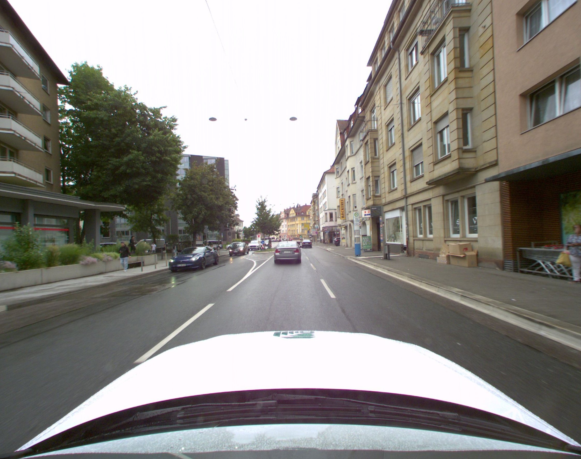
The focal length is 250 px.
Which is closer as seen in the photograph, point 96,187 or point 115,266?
point 115,266

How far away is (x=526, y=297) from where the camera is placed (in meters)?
5.55

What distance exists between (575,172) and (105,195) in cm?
3074

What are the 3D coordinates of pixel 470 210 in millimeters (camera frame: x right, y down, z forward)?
(8121, -821, 11378)

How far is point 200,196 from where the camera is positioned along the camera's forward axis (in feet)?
95.1

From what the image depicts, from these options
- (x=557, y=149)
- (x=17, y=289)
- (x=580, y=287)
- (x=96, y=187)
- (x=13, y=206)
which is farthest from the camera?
(x=96, y=187)

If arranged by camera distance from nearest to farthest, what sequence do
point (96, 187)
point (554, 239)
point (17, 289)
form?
1. point (554, 239)
2. point (17, 289)
3. point (96, 187)

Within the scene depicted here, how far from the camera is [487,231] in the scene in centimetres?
982

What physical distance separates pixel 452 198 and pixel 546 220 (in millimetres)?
3892

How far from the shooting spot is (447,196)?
40.9 ft

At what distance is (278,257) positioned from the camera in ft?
49.5

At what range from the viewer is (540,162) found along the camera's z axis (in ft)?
22.6

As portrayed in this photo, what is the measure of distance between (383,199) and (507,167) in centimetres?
1229

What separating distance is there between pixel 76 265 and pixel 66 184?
26.5m

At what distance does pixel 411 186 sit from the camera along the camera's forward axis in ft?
52.7

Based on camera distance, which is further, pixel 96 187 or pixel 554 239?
pixel 96 187

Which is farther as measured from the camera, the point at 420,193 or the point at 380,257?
the point at 380,257

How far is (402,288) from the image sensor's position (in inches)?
304

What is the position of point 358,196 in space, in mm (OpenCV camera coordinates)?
(7891, -3737, 29281)

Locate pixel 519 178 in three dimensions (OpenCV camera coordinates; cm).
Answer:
(765, -167, 843)

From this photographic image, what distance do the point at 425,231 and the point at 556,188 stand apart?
6.73m

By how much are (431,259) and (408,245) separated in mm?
2668

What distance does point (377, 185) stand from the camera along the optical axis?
74.6ft
